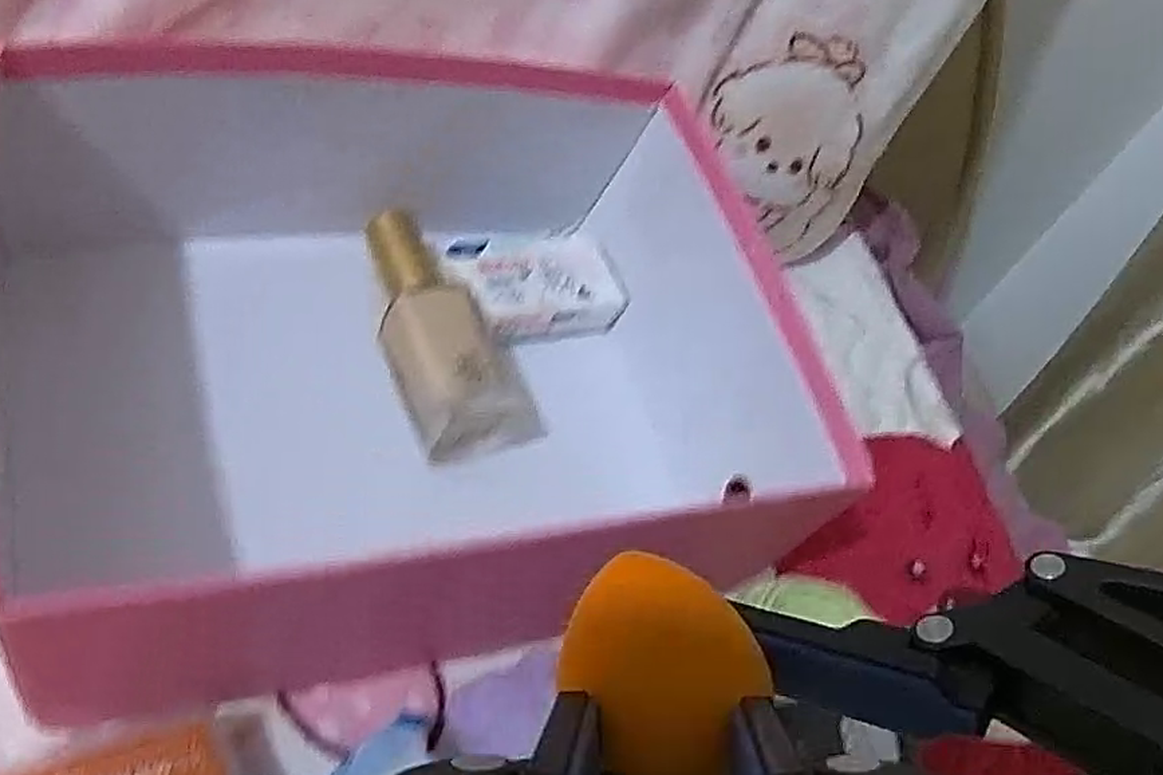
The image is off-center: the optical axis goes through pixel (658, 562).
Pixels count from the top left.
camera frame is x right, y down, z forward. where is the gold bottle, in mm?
(-72, -36, 376)
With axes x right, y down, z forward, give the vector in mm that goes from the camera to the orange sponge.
(1, 24, 154)
